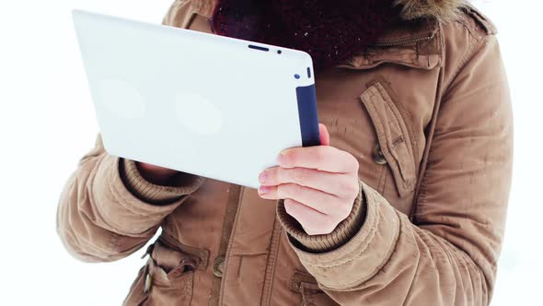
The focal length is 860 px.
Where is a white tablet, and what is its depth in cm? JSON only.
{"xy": [196, 97], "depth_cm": 81.0}
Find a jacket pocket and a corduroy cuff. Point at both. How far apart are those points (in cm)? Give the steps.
Jacket pocket: at (392, 136), depth: about 96.6 cm
Corduroy cuff: at (328, 239), depth: about 84.0 cm
Difference in the image plane: about 13.0 cm
Depth difference = 96.6 - 84.0 = 12.6 cm
Distance = sqrt(difference in the image plane^2 + depth difference^2) = sqrt(13.0^2 + 12.6^2) = 18.1 cm
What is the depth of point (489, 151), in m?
0.954
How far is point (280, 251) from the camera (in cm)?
99.4
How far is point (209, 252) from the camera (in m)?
1.038
